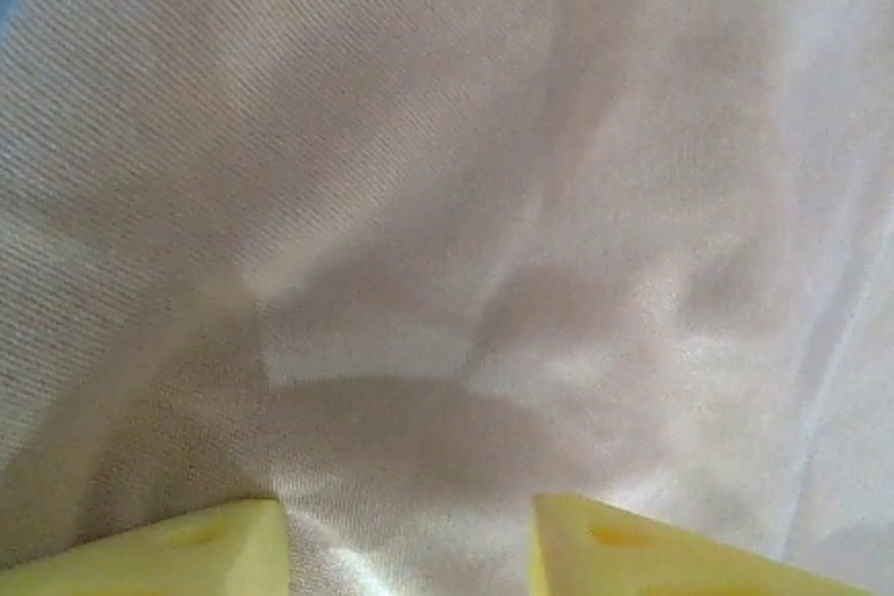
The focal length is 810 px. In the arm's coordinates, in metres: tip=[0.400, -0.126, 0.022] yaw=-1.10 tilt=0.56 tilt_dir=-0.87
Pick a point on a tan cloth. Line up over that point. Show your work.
Tan cloth: at (475, 126)
Going straight down, the gripper lands at: (369, 505)
Error right in the image ≈ 0.013 m
Error up in the image ≈ 0.046 m
Image right, in the arm's axes = (cos(yaw), sin(yaw)) = (cos(-1.10), sin(-1.10)) = (0.454, -0.891)
Image up, in the arm's axes = (-sin(yaw), cos(yaw)) = (0.891, 0.454)
Move = error right × image right + error up × image up = 0.013 × (0.454, -0.891) + 0.046 × (0.891, 0.454) = (0.047, 0.009) m
Target = tip + move = (0.400, -0.126) + (0.047, 0.009) = (0.447, -0.117) m
Length of the move = √(0.047² + 0.009²) = 0.048 m
Lined up already (within 0.02 m)? 0.048 ≥ 0.02, so no
